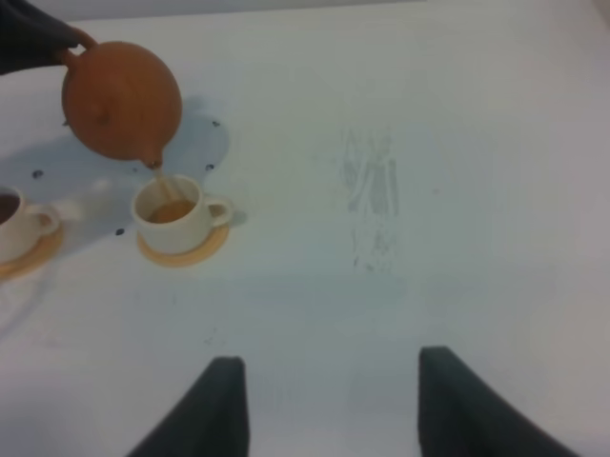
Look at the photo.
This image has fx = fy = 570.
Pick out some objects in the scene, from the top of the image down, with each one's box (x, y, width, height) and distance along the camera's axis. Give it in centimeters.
- white cup: [132, 175, 102, 79]; 42.7 cm
- white cup: [0, 187, 60, 77]; 44.3 cm
- round wooden coaster: [137, 207, 93, 61]; 45.7 cm
- round wooden coaster: [0, 214, 64, 65]; 46.6 cm

